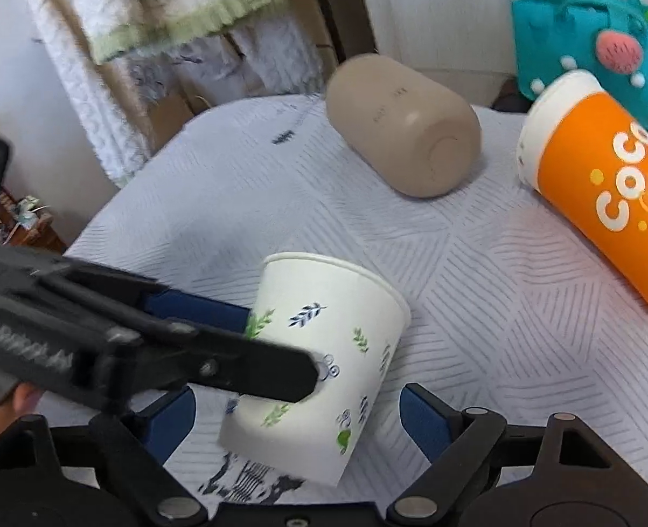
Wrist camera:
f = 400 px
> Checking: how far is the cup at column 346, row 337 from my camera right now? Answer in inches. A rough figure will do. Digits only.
6
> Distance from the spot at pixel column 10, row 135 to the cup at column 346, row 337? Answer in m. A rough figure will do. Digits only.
1.40
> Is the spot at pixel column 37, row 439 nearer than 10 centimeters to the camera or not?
Yes.
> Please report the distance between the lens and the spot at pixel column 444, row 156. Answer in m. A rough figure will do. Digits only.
0.23
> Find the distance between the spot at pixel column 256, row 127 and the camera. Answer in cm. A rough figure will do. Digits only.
39
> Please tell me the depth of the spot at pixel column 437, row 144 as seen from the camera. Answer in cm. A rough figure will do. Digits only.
22
